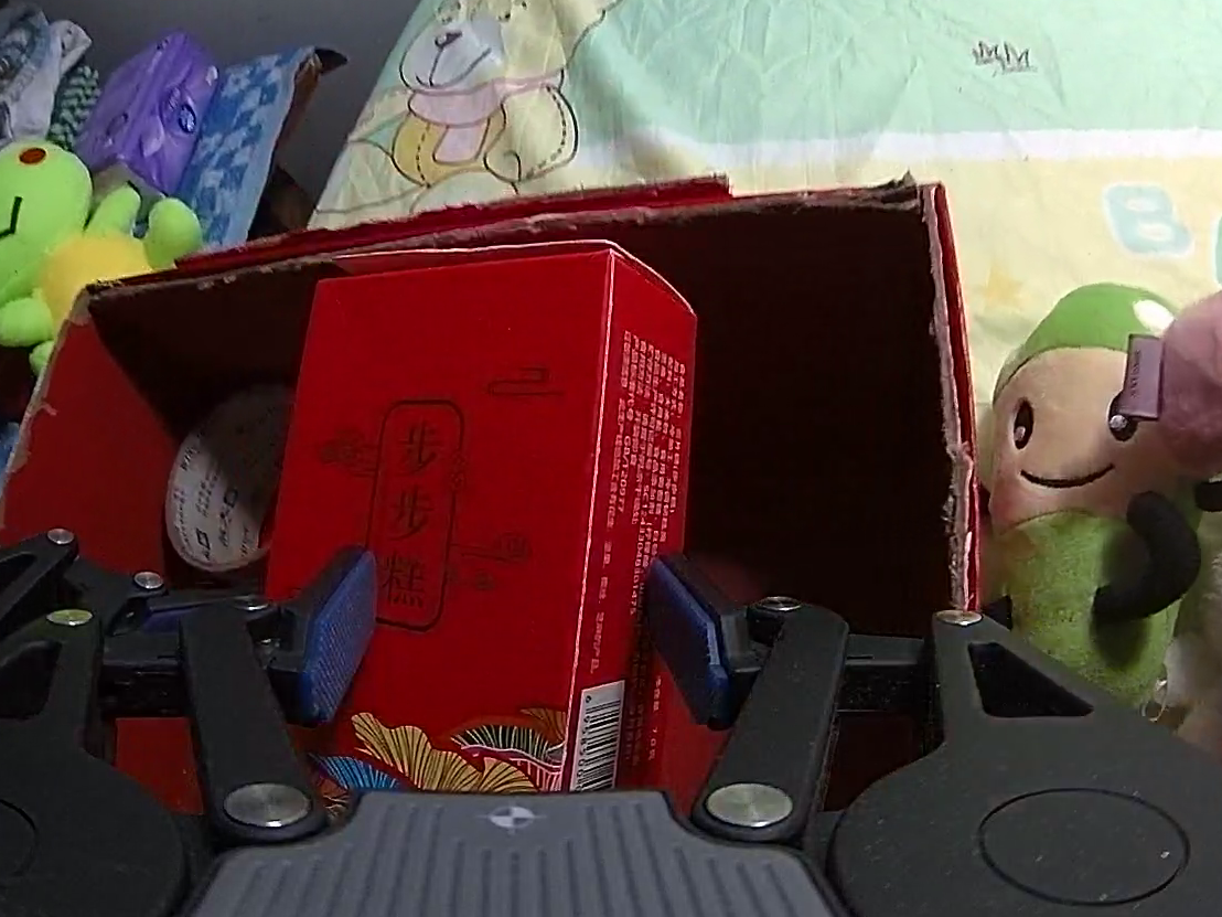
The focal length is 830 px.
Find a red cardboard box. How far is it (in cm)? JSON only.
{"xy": [491, 417], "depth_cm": 13.1}
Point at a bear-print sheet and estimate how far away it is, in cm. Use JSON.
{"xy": [1061, 53], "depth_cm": 32.2}
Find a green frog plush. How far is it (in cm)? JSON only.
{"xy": [1092, 562], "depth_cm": 17.1}
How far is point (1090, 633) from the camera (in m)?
0.167
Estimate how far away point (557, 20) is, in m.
0.472
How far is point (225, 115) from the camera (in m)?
0.602
